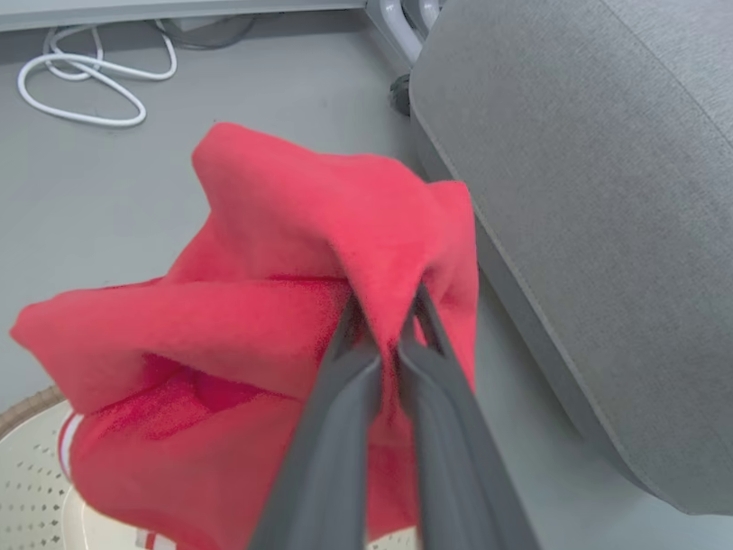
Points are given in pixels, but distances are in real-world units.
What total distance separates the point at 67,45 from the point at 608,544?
88.8 cm

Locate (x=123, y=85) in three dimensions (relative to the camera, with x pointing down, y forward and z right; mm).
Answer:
(-245, 574, -311)

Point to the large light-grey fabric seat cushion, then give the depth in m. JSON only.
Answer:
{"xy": [681, 263], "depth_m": 0.292}

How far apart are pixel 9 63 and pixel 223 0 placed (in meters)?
0.27

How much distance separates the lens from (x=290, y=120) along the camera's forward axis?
24.47 inches

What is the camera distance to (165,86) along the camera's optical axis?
1.935 ft

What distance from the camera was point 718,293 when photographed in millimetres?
276

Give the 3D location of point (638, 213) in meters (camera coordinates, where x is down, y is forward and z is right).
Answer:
(-0.046, 0.309, 0.203)

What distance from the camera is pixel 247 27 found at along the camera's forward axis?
67.1 cm

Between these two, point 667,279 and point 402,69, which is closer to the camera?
point 667,279

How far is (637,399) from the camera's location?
348mm

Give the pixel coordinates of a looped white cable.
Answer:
[86,85]

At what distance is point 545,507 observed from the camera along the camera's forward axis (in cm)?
46.5

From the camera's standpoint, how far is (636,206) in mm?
310

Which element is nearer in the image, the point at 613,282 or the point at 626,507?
the point at 613,282

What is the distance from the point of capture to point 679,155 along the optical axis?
28.5 cm

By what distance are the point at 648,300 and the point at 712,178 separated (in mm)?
98

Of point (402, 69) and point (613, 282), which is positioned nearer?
point (613, 282)

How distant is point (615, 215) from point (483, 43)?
0.21 metres
